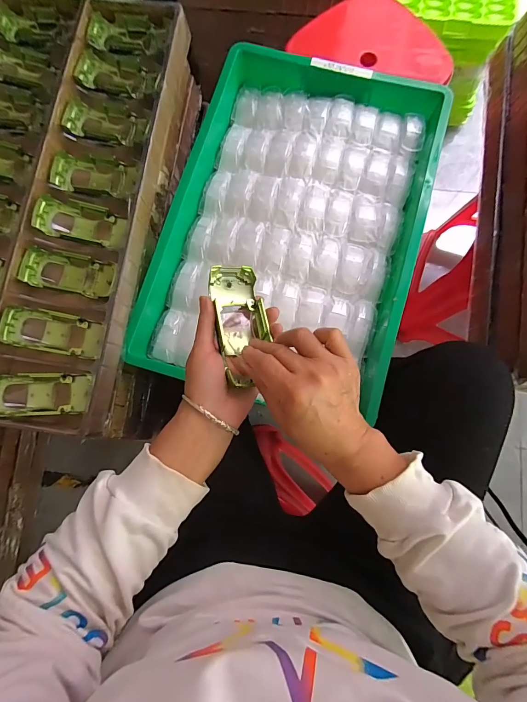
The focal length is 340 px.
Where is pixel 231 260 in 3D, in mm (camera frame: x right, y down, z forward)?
(-50, -142, 532)

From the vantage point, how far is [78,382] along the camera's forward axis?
46.2cm

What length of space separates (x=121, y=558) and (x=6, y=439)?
799mm

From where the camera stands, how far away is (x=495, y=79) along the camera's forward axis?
25.55 inches

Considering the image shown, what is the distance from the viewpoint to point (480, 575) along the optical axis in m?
0.255

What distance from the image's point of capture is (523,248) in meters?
0.495

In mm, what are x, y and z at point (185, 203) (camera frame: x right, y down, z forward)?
(-121, -229, 526)

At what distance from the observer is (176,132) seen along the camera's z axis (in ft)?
1.863

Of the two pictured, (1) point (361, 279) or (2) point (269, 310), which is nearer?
(2) point (269, 310)

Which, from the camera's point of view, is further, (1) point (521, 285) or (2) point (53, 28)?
(2) point (53, 28)

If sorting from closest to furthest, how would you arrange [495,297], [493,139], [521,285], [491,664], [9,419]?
[491,664] < [9,419] < [521,285] < [495,297] < [493,139]

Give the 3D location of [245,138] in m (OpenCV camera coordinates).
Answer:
(-0.030, -0.360, 0.577)

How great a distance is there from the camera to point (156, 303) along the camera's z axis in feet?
1.694

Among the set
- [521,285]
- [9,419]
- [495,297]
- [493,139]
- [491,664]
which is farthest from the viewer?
[493,139]

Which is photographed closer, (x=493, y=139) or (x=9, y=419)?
(x=9, y=419)

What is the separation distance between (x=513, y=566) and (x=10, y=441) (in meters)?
1.048

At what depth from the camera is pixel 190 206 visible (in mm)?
541

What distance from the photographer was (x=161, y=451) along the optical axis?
305mm

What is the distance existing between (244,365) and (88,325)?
26.8cm

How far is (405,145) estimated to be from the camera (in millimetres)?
562

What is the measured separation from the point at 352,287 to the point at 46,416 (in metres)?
0.464

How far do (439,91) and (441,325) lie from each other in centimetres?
51.6

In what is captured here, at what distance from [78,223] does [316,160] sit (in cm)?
38.1
